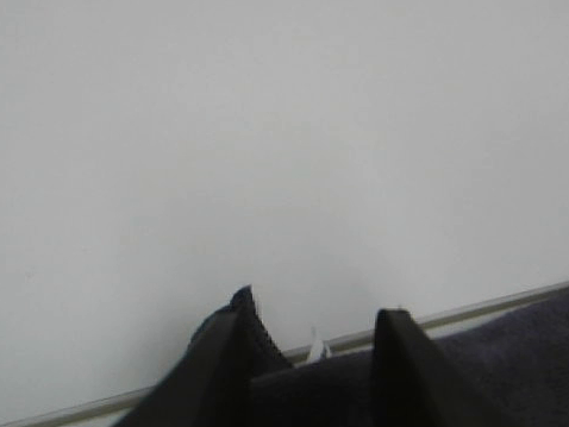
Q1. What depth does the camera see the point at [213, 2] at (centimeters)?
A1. 28.8 centimeters.

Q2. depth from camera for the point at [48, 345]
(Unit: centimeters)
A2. 18.0 centimeters.

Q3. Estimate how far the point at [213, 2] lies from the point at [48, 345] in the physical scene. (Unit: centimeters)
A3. 18.2 centimeters.

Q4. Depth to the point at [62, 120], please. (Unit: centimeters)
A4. 23.9 centimeters.

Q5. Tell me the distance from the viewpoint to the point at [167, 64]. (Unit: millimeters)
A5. 260 millimeters.

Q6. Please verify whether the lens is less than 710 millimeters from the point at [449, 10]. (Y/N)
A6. Y.

